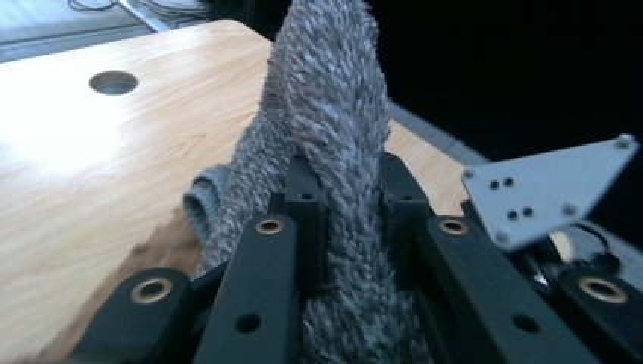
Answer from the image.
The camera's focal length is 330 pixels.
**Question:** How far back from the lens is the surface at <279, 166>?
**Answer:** 4.7 inches

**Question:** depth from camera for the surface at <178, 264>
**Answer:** 10.1 inches

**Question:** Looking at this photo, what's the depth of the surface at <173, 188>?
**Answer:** 11.9 inches

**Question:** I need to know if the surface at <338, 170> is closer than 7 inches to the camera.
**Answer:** Yep

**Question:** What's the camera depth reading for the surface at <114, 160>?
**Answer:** 12.2 inches

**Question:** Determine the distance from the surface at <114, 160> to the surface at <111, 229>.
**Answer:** 3.2 inches

